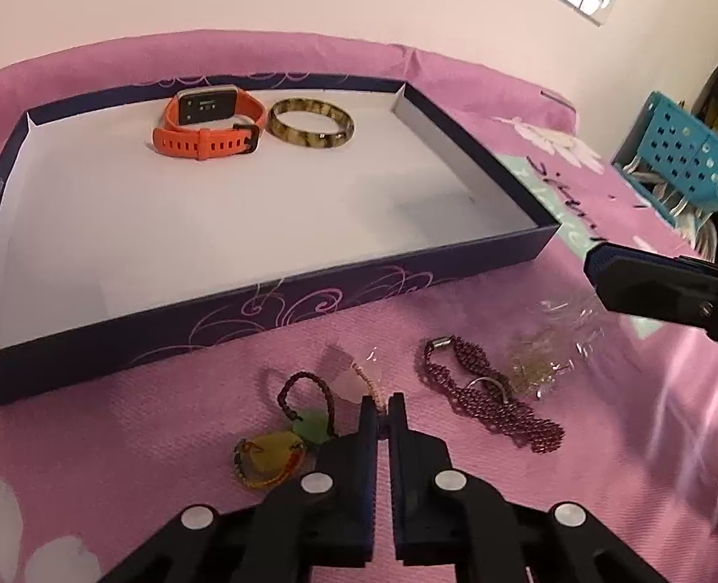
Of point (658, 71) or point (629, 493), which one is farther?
point (658, 71)

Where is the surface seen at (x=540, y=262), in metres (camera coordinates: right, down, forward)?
(0.117, -0.020, 0.230)

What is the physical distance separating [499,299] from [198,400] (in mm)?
153

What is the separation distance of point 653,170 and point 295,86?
2.771ft

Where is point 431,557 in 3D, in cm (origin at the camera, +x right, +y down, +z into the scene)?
(1.4, 5.5, 6.5)

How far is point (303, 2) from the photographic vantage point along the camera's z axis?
0.277 m

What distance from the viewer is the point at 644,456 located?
0.494 ft

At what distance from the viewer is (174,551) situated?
0.055 m

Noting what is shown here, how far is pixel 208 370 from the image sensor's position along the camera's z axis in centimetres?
13.0

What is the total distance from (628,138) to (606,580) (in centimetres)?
97.2

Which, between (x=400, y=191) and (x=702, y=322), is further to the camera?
(x=400, y=191)

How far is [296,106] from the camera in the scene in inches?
10.42

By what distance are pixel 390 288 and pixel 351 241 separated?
39 mm

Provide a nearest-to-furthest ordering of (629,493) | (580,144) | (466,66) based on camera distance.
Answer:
(629,493) < (466,66) < (580,144)

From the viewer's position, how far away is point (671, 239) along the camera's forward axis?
355 millimetres

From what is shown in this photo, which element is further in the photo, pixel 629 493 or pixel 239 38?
pixel 239 38

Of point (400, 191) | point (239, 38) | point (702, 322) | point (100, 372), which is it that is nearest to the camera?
point (702, 322)

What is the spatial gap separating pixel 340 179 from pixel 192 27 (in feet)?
0.693

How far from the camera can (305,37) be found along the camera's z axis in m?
0.297

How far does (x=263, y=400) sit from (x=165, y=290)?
62 mm

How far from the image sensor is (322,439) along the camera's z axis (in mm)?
119

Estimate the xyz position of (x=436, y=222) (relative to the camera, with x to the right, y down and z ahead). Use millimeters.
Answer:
(45, -41, 222)

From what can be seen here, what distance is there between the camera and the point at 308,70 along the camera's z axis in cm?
31.4
